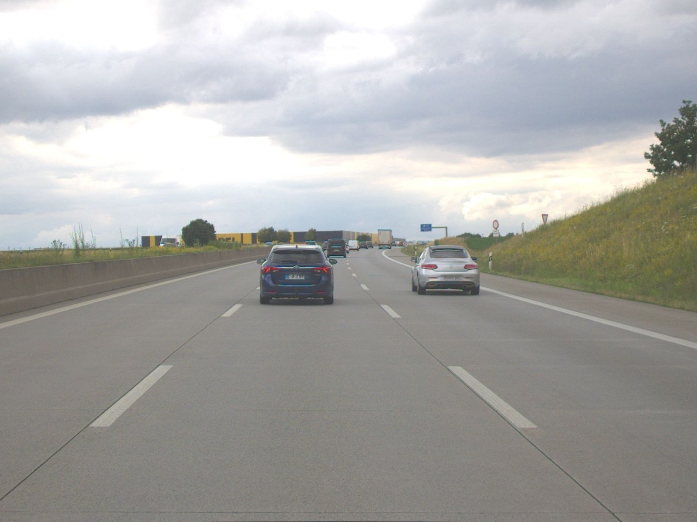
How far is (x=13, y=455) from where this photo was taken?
10.5 metres

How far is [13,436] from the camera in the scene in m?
11.6

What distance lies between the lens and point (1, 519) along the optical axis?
818cm

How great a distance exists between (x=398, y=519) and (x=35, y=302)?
24506 millimetres

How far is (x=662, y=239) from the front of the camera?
60801 millimetres

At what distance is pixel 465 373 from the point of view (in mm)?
17322

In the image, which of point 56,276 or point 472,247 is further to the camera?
point 472,247

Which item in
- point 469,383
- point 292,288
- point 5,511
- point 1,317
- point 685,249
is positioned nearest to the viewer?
point 5,511

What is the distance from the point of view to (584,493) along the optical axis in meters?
9.11

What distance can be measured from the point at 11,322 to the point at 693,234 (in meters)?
38.1

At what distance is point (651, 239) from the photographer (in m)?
65.4

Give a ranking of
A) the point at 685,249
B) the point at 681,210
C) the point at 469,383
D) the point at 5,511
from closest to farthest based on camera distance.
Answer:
the point at 5,511
the point at 469,383
the point at 685,249
the point at 681,210

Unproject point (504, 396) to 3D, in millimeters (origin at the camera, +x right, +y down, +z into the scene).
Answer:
(1542, 1332, 14786)

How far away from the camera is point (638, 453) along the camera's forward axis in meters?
10.9

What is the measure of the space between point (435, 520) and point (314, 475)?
1.74 metres

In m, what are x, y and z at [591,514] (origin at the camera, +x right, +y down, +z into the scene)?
(1.37, 1.42, 8.44)

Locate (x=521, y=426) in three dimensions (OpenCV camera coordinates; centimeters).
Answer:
(143, 136, 1239)

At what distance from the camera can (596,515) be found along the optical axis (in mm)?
8492

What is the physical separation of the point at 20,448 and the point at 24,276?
67.9 ft

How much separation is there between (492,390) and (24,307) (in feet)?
56.5

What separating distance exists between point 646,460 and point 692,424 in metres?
2.37

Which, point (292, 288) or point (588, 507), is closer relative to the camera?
point (588, 507)

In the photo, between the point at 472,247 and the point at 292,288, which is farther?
the point at 472,247
